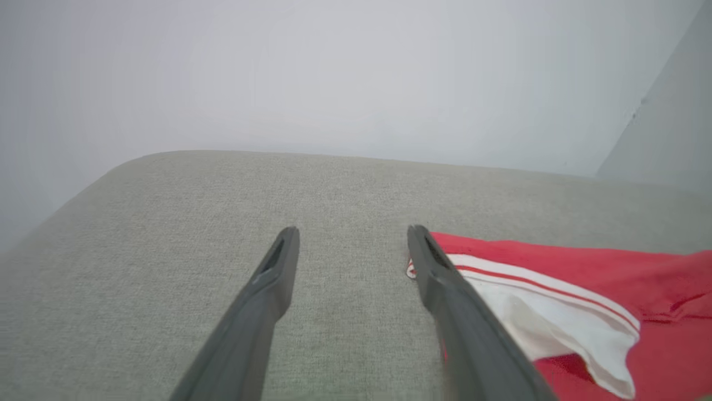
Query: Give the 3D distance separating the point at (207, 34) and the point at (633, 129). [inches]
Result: Roughly 34.8 in.
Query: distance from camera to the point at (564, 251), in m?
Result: Roughly 0.246 m.
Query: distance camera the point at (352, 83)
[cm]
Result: Roughly 50.0 cm.
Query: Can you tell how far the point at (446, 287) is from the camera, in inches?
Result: Roughly 2.9 in.
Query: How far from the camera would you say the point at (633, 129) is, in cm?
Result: Roughly 58.0 cm.
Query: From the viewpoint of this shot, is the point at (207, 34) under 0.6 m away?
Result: Yes.
